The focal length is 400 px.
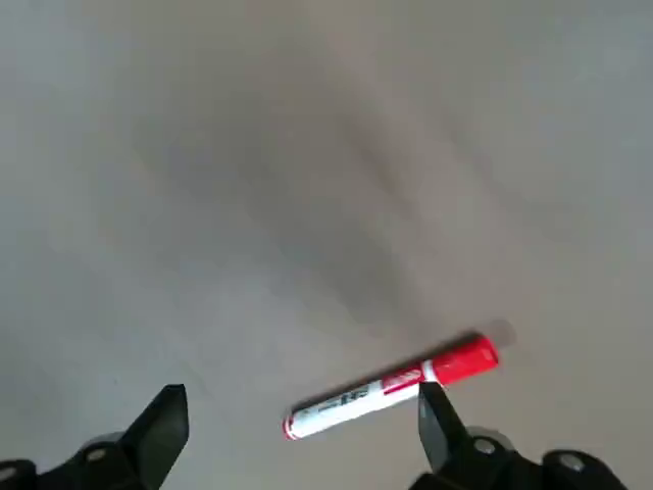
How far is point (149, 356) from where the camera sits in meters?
0.29

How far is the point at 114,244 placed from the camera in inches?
10.07

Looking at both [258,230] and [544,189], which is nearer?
[544,189]

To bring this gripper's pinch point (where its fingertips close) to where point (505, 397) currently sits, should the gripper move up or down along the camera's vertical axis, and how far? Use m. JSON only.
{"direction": "down", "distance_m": 0.025}

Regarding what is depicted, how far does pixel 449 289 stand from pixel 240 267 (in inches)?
4.61

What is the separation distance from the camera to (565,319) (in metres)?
0.18

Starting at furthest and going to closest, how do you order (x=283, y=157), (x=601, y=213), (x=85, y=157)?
(x=85, y=157), (x=283, y=157), (x=601, y=213)

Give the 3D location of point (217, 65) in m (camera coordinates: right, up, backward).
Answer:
(-0.053, 0.088, -0.191)

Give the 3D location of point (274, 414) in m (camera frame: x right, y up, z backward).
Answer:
(-0.036, -0.114, -0.267)

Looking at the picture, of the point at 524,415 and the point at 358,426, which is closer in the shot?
the point at 524,415

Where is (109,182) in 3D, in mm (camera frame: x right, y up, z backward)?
(-132, 39, -238)

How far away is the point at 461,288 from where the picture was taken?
0.633 ft

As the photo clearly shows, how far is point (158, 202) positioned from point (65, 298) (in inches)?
5.11

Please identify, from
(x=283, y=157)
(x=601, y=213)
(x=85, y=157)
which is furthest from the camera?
(x=85, y=157)

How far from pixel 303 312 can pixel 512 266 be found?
0.11 meters

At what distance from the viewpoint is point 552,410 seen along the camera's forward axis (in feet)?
0.66

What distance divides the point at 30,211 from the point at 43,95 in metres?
0.09

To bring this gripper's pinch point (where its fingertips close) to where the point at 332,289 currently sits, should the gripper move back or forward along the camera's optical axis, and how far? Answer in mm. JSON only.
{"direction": "forward", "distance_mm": 61}

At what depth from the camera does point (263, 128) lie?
0.640 feet

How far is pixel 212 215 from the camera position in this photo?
0.22 metres

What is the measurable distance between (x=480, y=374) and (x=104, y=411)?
0.30 meters

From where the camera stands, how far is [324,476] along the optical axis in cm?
27.4

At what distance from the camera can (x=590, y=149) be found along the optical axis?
0.15m

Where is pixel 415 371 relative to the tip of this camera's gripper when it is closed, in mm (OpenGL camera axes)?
(56, -12, -57)

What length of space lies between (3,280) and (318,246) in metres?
0.27

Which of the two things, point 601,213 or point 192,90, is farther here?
point 192,90

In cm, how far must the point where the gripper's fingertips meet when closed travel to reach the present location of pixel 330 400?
9.7
